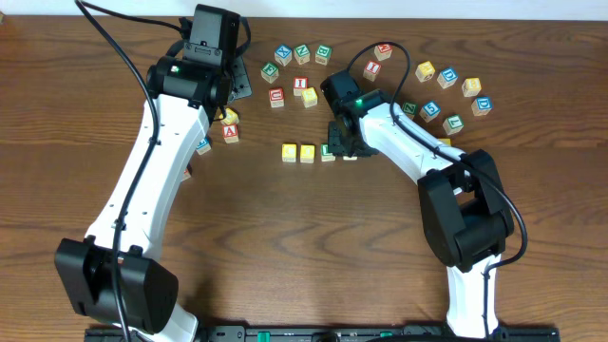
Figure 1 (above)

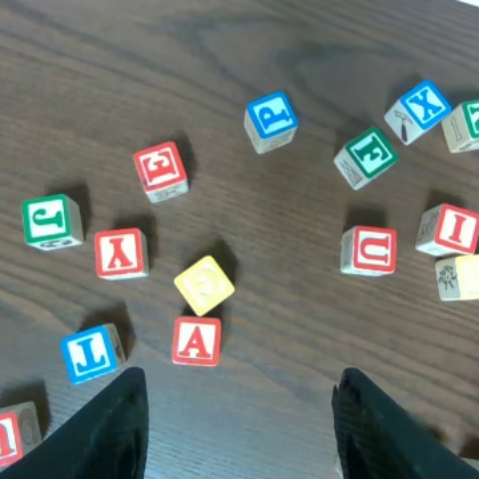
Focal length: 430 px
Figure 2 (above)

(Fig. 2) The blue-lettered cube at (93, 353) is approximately 3.4 cm in width.
